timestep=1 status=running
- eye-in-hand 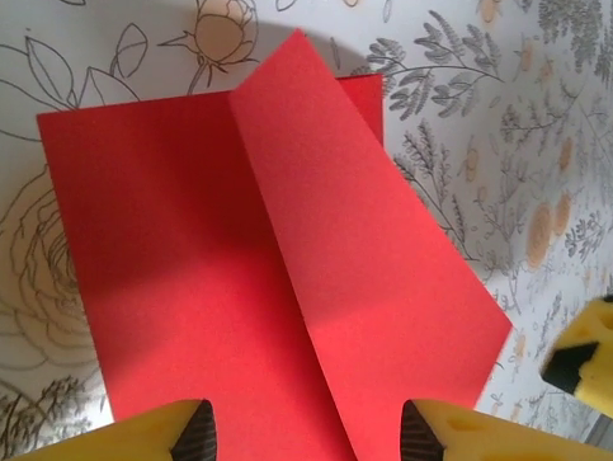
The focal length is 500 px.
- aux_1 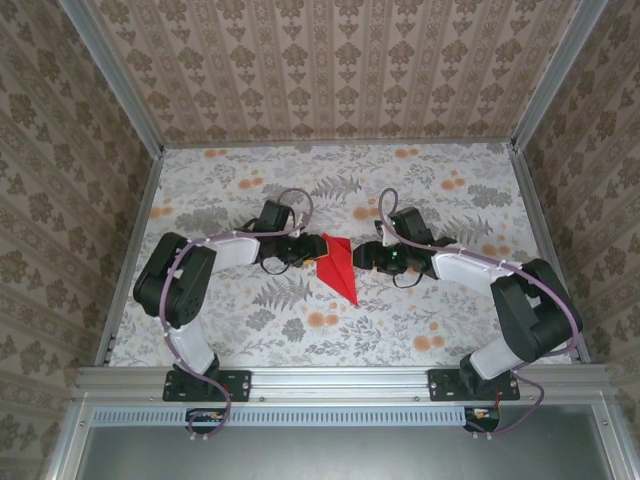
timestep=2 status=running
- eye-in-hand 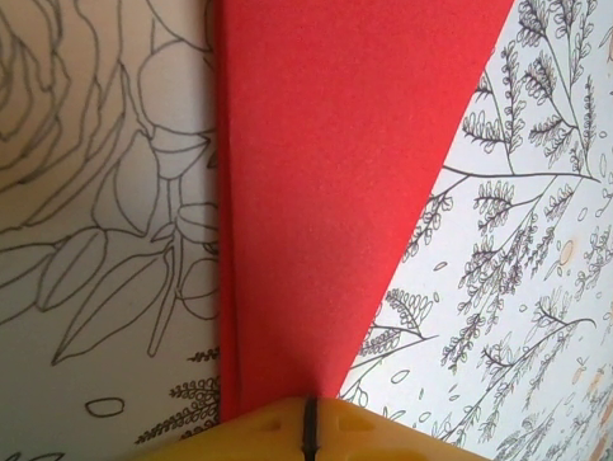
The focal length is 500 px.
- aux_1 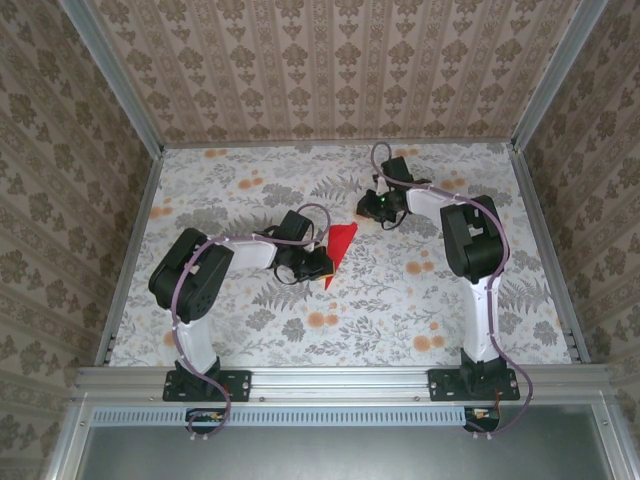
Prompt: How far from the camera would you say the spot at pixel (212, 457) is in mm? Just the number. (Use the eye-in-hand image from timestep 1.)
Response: 90

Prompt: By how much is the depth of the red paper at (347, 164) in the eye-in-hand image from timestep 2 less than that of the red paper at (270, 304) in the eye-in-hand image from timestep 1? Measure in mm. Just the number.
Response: 46

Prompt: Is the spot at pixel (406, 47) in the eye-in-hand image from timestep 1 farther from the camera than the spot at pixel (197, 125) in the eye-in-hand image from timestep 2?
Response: Yep

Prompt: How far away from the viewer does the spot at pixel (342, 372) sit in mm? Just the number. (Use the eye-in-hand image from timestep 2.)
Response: 95

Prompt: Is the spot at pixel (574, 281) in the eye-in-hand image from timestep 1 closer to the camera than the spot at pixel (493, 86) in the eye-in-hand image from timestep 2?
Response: Nope

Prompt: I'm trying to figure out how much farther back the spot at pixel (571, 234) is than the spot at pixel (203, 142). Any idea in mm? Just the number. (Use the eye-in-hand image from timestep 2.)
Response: 101

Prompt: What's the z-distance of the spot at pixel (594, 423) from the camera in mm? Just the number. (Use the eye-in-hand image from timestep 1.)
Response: 511

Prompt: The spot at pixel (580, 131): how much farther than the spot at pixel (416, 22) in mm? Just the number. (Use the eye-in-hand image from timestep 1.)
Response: 152

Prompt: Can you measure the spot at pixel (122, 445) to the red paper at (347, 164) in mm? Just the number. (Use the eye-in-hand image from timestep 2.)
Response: 53

